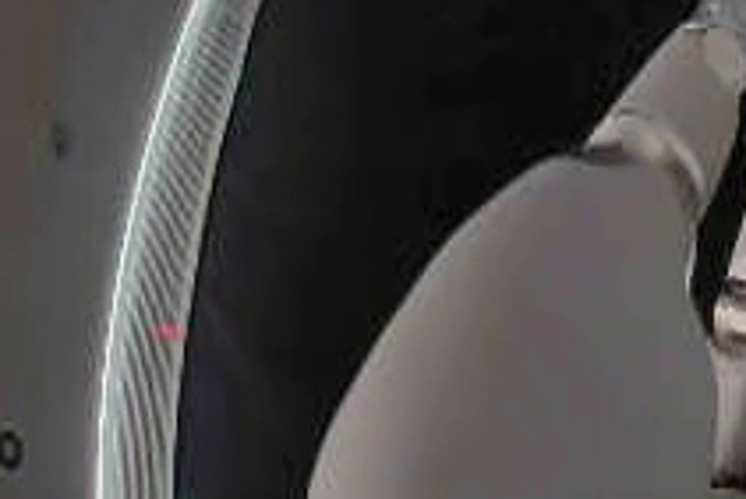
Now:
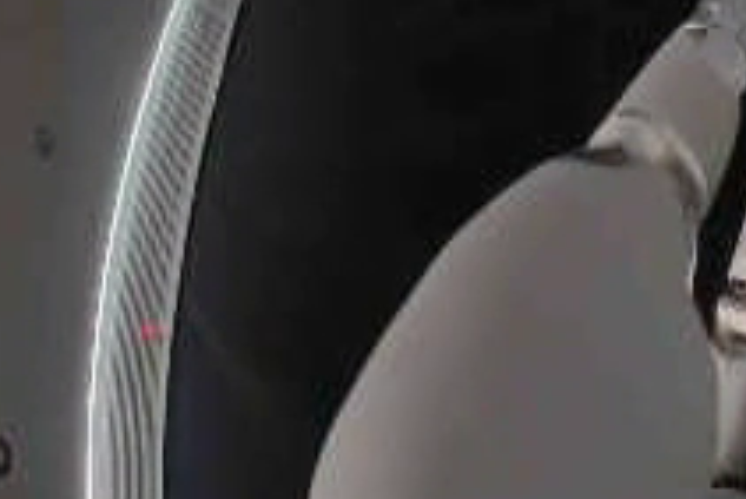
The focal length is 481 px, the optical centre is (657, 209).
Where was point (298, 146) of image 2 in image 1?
[314, 150]
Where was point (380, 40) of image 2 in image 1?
[397, 48]
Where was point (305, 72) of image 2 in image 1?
[322, 77]
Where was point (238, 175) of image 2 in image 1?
[253, 176]
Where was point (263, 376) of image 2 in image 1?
[274, 376]
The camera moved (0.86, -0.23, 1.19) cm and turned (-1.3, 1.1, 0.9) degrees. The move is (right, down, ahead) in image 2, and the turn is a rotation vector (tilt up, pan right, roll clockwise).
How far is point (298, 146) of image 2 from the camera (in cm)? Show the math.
Same point in image 1: (314, 150)
Lens distortion: too large to triangulate
Estimated depth: about 110.1 cm
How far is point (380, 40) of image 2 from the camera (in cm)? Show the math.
Same point in image 1: (397, 48)
Lens distortion: too large to triangulate
Estimated depth: about 106.6 cm
